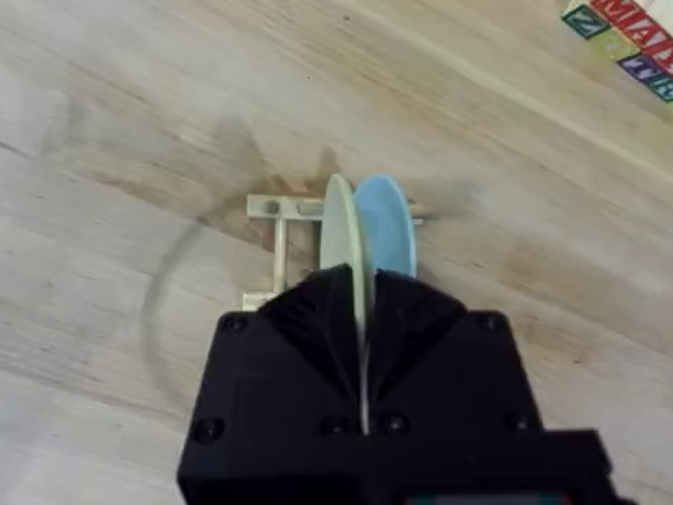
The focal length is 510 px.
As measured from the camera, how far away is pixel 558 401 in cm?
41.9

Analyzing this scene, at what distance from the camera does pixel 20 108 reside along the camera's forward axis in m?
0.333

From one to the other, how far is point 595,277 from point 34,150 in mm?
426

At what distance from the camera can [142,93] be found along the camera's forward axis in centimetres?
34.6

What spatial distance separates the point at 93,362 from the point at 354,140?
0.771ft

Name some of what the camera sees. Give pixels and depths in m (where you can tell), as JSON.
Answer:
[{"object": "blue plate", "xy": [386, 230]}, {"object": "dish rack", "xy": [278, 246], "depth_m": 0.357}]

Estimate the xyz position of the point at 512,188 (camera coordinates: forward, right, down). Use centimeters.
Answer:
(40.0, 13.9, -5.1)

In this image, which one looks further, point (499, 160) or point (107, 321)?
point (499, 160)

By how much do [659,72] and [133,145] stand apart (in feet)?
1.311

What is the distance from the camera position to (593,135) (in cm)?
41.1

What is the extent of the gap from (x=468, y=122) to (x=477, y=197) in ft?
0.189

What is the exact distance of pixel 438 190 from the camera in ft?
1.275

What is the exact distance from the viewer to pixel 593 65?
16.02 inches

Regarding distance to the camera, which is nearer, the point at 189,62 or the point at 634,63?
the point at 189,62

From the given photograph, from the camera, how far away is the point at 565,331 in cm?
41.7

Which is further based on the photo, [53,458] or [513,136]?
[513,136]

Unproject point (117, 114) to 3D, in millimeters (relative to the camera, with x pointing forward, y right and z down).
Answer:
(343, -144, -91)

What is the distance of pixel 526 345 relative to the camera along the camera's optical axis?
41.0cm
